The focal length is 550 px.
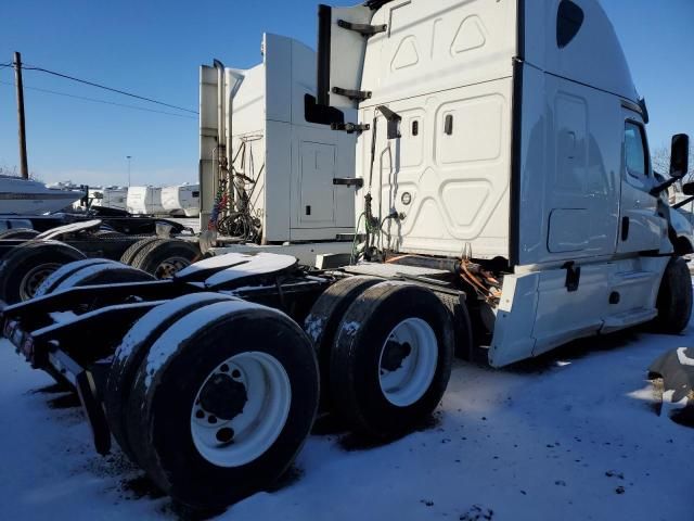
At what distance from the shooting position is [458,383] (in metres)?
4.79

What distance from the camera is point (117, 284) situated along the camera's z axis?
390cm

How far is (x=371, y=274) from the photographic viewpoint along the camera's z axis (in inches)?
186

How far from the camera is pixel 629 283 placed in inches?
234

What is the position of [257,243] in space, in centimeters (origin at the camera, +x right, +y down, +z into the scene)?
(-149, -28, 908)

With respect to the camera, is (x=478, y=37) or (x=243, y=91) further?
(x=243, y=91)

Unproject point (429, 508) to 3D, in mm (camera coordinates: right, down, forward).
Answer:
(428, 1277, 2818)

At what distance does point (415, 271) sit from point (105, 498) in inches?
116

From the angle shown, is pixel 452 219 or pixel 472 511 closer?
pixel 472 511

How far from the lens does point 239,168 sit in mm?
9898

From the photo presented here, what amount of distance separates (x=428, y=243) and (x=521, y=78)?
1729 mm

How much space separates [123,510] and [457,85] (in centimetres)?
417

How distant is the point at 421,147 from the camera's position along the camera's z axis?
210 inches

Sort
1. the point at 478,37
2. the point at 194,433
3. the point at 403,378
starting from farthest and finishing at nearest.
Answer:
the point at 478,37, the point at 403,378, the point at 194,433

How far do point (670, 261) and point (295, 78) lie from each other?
6.01 m

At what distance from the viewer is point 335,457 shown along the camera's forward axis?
339cm

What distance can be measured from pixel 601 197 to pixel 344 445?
362 centimetres

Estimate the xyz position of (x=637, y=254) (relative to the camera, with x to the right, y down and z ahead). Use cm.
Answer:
(331, -7, 624)

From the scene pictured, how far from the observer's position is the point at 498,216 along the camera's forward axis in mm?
4742

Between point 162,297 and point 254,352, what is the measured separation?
1649mm

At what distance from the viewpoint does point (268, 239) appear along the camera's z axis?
8.80 metres

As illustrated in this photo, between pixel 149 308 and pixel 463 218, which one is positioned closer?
pixel 149 308

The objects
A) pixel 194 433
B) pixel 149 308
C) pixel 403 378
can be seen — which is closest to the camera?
pixel 194 433
